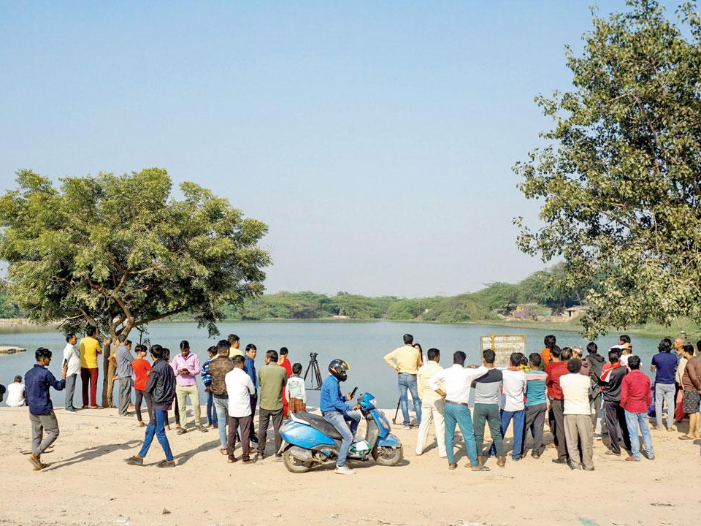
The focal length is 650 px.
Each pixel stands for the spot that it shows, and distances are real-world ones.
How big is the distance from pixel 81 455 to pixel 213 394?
2.38 metres

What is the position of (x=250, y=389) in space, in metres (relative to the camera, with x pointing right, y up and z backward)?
(-1.50, -1.88, -9.73)

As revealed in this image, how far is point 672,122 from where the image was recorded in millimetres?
12929

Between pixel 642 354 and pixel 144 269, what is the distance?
28.3m

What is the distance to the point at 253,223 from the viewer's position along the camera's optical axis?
17816 mm

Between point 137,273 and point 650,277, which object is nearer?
point 650,277

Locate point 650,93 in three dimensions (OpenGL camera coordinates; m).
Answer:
(6.08, 3.42, -13.12)

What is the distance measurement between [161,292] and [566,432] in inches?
427

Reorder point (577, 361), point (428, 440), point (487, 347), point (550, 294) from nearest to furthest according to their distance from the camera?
point (577, 361) < point (428, 440) < point (487, 347) < point (550, 294)

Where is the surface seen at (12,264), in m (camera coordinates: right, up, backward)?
(-8.18, -0.05, -15.87)

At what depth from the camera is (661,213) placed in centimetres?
1325

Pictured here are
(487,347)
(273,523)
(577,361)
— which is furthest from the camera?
(487,347)

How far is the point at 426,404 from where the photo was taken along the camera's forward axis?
10.4 m

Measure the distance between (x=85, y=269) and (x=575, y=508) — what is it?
11.7 metres

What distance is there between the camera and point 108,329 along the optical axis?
16671 millimetres

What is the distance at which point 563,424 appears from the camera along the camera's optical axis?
32.3 ft

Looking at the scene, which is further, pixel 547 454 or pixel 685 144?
pixel 685 144

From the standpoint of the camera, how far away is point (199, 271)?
16.1m

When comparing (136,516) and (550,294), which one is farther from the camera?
(550,294)

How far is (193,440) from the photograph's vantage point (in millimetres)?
11503

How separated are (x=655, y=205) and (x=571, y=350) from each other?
16.5 feet

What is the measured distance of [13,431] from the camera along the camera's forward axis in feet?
39.2

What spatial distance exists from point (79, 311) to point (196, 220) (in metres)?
3.71
